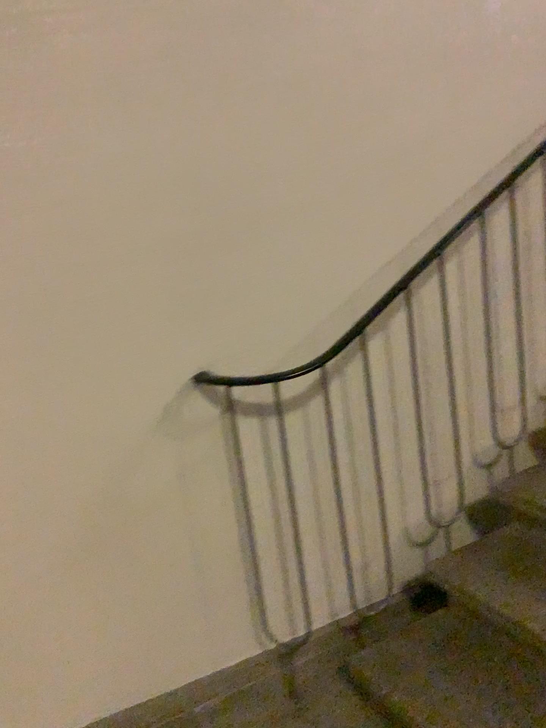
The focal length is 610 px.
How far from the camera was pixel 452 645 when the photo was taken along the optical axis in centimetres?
172

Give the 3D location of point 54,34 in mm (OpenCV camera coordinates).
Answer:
(-538, -795, 1495)

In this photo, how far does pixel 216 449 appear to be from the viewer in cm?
182

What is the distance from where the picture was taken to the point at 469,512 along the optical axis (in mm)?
2285

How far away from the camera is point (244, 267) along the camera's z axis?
1.78 metres

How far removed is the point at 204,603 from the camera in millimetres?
1880

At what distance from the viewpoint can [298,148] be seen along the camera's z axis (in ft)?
5.90

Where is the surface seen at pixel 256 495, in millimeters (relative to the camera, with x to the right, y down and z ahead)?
(-49, 436, 1901)

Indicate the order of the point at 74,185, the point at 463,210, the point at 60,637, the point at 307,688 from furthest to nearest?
the point at 463,210 → the point at 307,688 → the point at 60,637 → the point at 74,185

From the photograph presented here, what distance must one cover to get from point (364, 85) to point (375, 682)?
1.74 m

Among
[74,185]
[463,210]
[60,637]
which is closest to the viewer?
[74,185]

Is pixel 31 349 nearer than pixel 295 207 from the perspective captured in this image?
Yes

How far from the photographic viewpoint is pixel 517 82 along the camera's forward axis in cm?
210

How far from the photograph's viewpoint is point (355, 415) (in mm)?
2008

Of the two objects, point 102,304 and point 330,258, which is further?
point 330,258

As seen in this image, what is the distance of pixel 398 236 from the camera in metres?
1.98

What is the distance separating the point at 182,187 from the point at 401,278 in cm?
78

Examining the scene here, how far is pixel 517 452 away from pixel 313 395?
0.95 m

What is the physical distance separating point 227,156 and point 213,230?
0.21 meters

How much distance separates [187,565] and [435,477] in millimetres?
941

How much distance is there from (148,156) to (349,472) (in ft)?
3.85

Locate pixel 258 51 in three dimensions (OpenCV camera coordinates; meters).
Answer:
(-0.04, -0.86, 1.71)

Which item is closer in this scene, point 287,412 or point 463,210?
point 287,412
